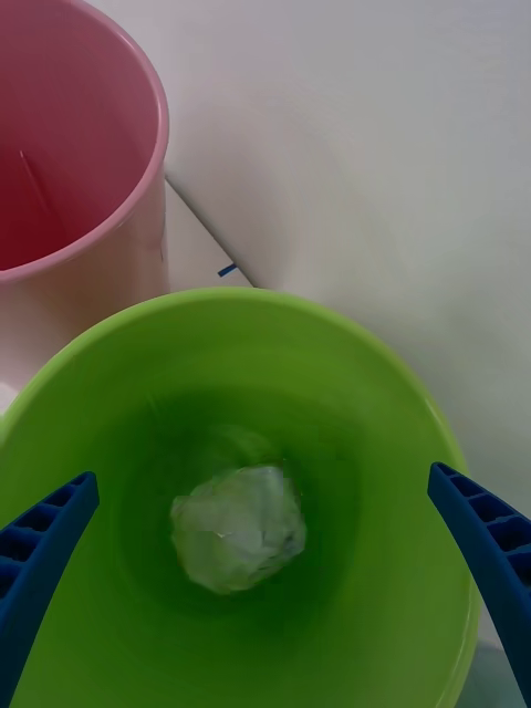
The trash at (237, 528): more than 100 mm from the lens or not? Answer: Yes.
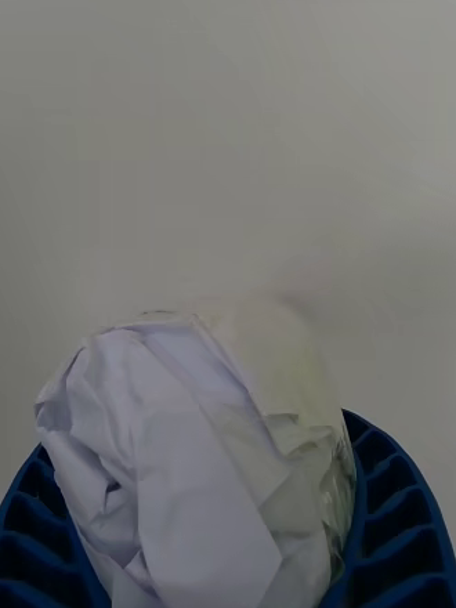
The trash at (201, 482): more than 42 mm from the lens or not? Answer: Yes.
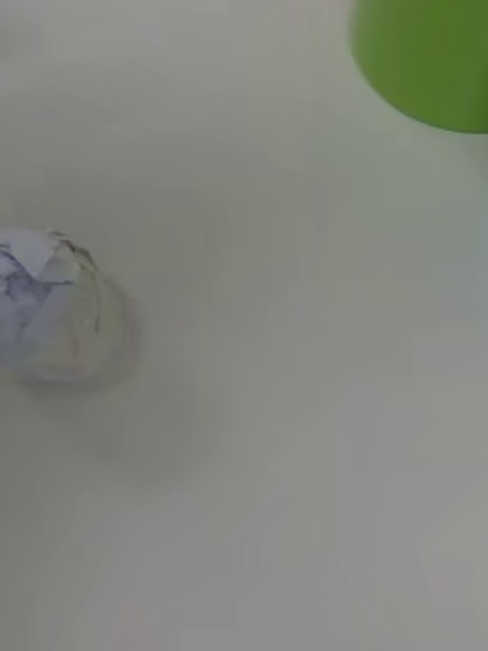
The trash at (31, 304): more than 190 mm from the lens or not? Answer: Yes.
